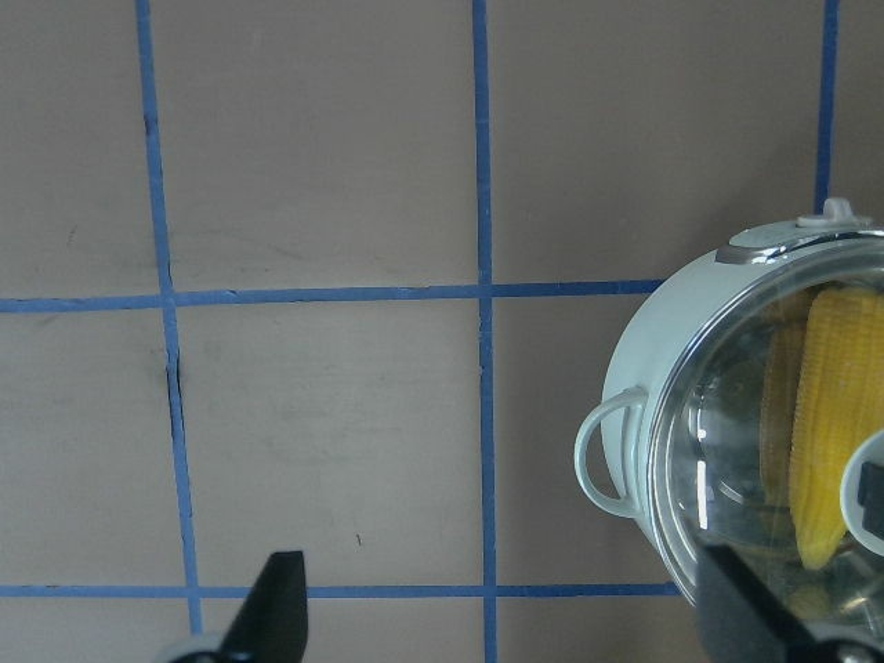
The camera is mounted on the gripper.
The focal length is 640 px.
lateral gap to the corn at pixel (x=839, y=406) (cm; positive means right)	22
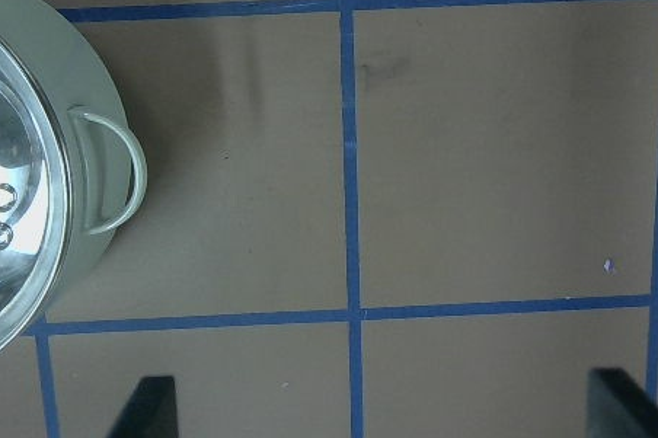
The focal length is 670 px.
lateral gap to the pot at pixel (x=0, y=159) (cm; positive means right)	-23
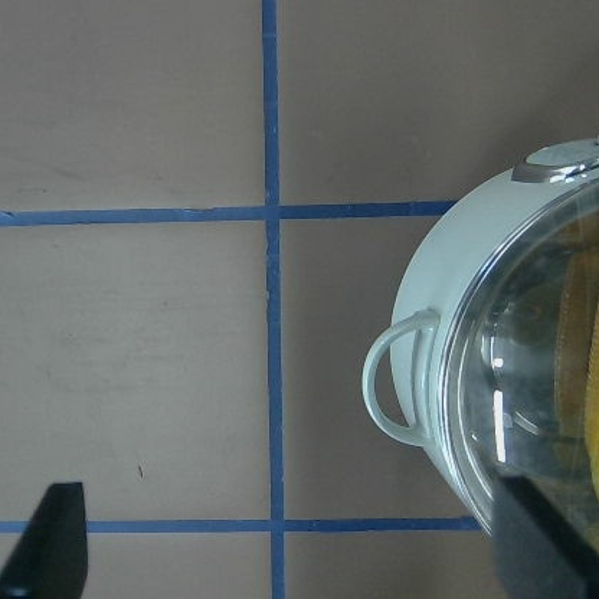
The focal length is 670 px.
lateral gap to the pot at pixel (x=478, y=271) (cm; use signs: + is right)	11
